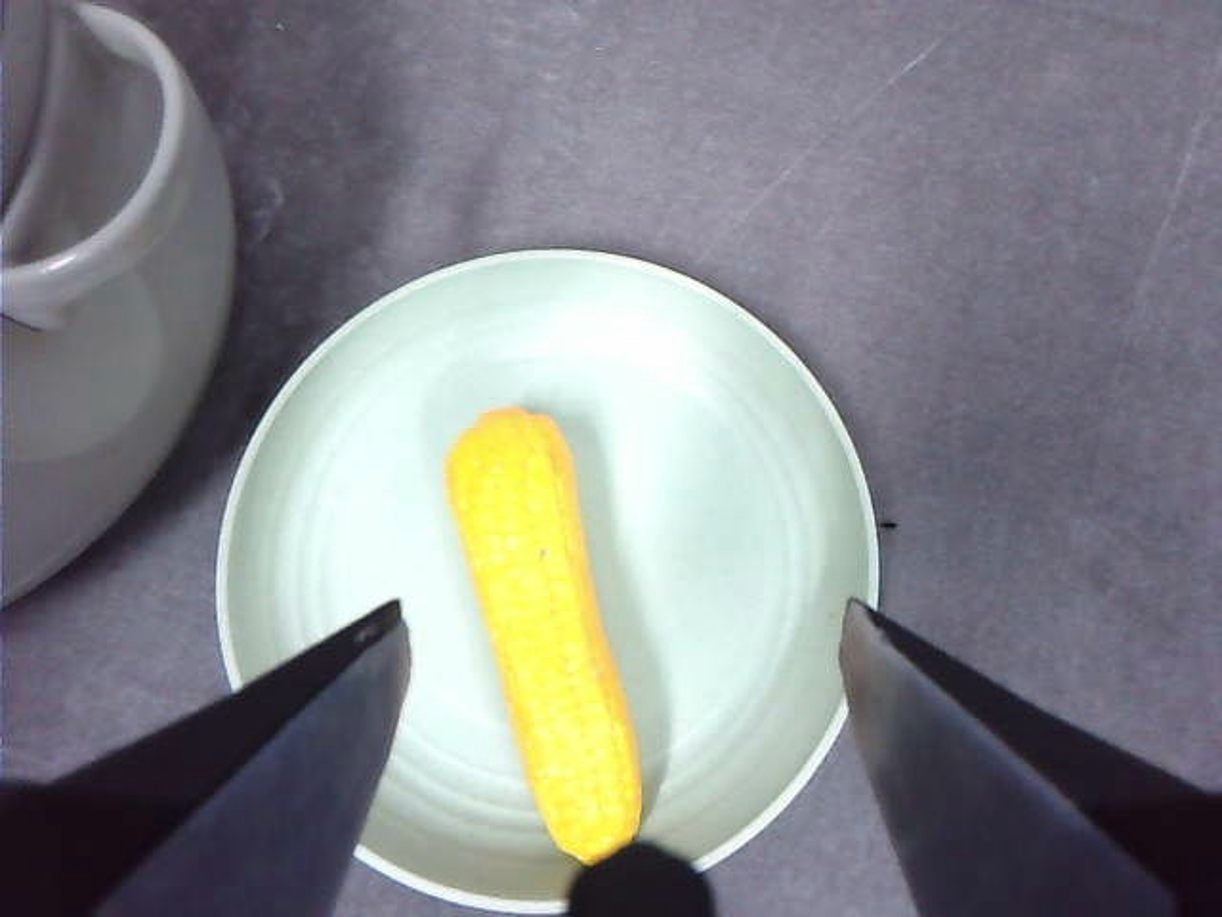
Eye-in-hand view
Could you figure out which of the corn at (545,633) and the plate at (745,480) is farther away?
The plate, it's more distant.

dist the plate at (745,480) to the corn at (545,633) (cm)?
Somewhere around 8.8 cm.

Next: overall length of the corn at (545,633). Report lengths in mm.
132 mm end to end.

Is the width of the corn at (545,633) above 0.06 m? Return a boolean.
False

